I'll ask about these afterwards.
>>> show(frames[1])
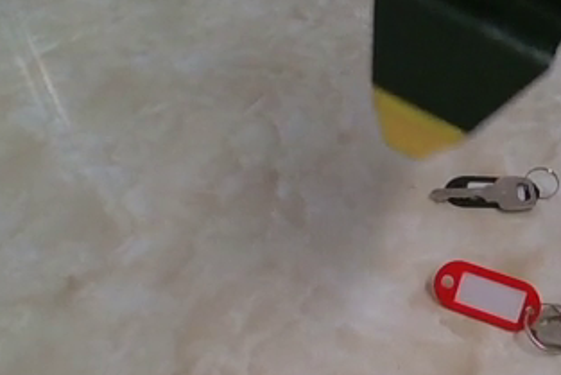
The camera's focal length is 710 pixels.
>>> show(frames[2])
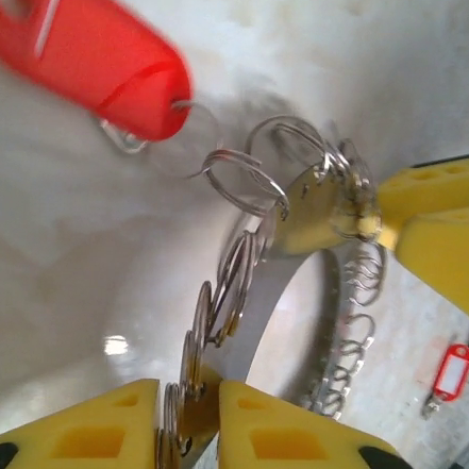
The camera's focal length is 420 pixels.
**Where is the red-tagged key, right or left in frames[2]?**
Left

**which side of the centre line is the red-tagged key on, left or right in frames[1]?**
Right

